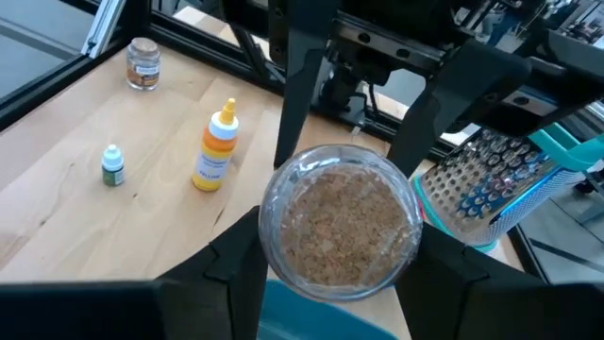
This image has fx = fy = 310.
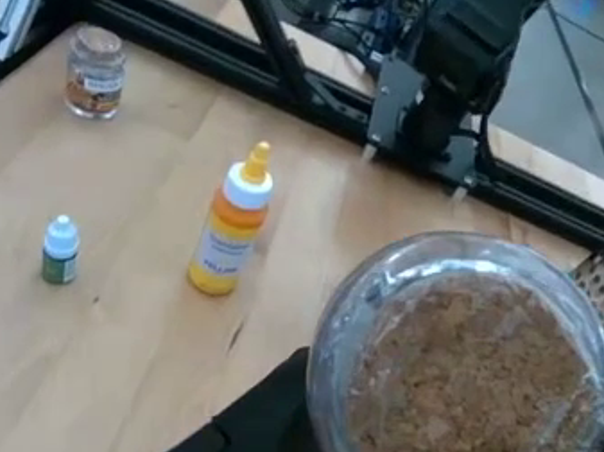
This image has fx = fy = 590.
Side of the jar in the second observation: left.
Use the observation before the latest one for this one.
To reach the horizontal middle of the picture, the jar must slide right.
